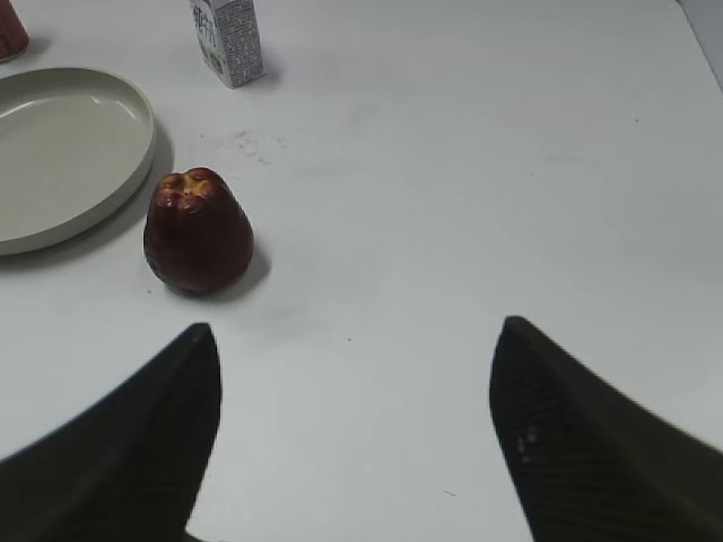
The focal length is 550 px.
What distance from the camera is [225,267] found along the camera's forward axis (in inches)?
14.49

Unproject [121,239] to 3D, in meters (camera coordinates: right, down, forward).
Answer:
(-0.190, -0.008, 0.436)

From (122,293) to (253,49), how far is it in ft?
0.836

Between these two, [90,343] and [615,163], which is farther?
[615,163]

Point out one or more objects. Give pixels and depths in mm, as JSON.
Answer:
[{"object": "apple", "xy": [198, 230], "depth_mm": 345}]

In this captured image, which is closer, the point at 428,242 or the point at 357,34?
the point at 428,242

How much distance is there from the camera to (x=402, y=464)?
0.321 meters

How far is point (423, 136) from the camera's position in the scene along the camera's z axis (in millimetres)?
494

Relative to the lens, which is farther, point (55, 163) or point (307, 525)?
point (55, 163)

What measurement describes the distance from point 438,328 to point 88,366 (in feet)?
0.774

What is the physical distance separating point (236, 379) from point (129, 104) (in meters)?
0.285

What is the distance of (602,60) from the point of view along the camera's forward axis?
0.545 m

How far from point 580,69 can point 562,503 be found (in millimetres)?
530

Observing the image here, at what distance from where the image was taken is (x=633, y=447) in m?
0.072

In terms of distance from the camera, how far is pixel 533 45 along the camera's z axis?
0.567 m

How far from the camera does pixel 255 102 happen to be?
1.766ft

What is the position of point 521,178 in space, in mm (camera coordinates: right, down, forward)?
(129, -59, 455)

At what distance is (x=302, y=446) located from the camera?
0.332m
